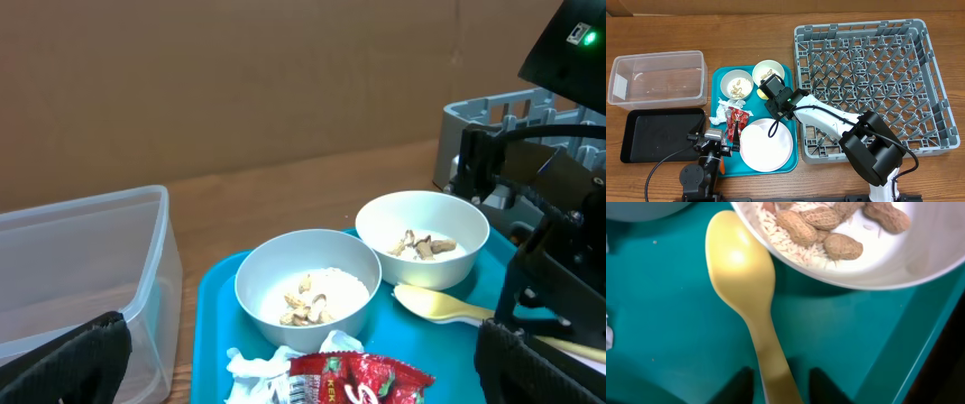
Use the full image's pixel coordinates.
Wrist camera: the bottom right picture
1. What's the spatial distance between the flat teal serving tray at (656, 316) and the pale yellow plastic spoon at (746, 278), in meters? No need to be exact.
0.06
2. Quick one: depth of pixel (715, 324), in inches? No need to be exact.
5
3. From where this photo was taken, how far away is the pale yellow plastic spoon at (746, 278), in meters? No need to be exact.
0.11
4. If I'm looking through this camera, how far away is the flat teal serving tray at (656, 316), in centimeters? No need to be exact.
11
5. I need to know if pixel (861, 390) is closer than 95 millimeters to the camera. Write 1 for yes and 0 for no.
0
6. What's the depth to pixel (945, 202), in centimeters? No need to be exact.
11
